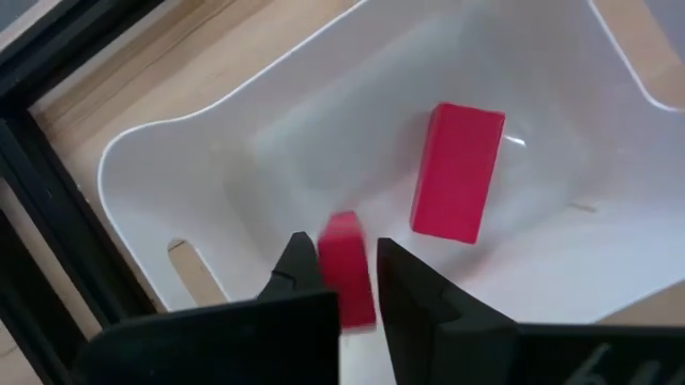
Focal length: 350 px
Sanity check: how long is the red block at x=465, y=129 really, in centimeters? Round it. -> approx. 6 centimeters
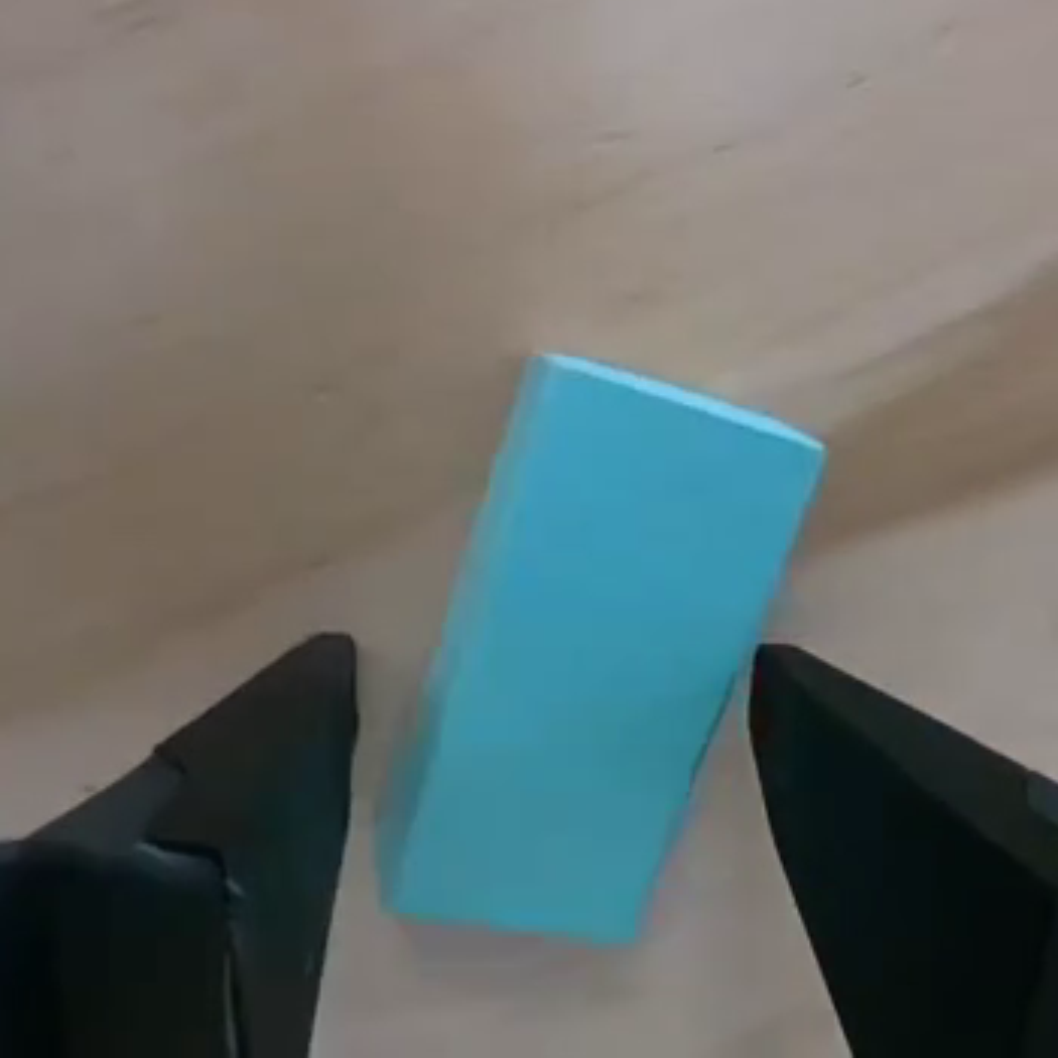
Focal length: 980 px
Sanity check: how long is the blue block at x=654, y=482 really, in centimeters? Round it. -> approx. 6 centimeters
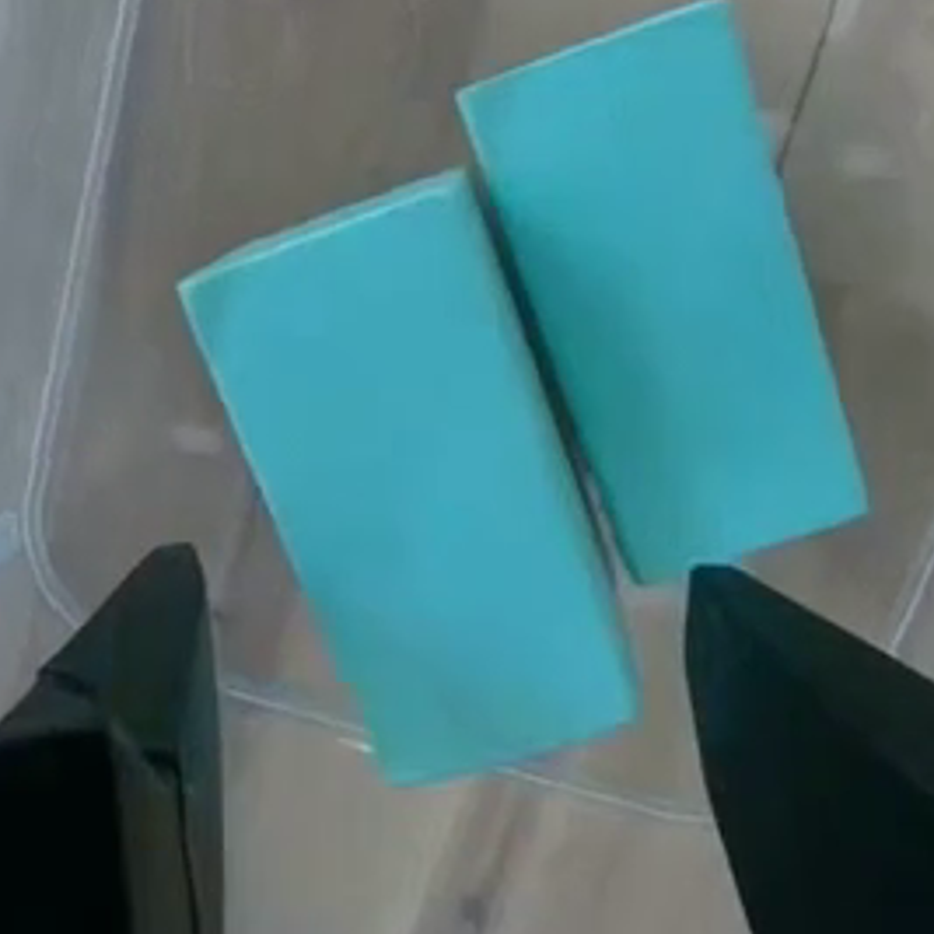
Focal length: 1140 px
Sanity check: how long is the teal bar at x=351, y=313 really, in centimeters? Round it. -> approx. 6 centimeters
